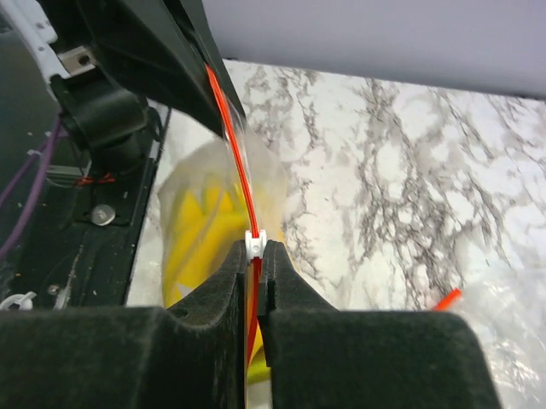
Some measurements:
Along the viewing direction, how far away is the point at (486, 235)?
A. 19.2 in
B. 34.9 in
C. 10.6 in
A
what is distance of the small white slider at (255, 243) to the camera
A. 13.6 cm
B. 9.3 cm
A
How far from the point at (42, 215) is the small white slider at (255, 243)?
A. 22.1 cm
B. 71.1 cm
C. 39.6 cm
C
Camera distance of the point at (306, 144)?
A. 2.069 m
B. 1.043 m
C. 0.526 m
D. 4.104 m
C
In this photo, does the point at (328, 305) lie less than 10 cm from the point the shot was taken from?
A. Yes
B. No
A
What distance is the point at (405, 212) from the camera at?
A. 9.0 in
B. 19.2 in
B
